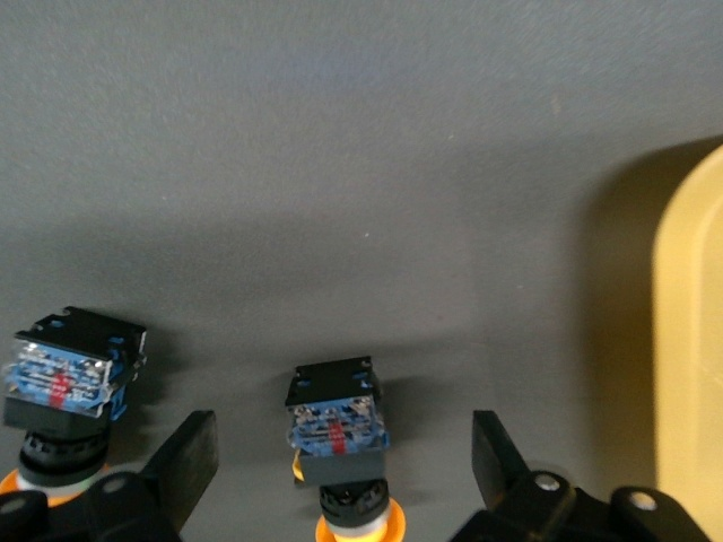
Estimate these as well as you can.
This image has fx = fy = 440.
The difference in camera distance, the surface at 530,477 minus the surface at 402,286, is -3 inches.
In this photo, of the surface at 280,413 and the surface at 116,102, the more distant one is the surface at 280,413.
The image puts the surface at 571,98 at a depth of 6 inches.
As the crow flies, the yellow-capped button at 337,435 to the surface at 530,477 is 3 inches.
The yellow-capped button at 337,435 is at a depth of 6 inches.
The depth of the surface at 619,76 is 6 inches.
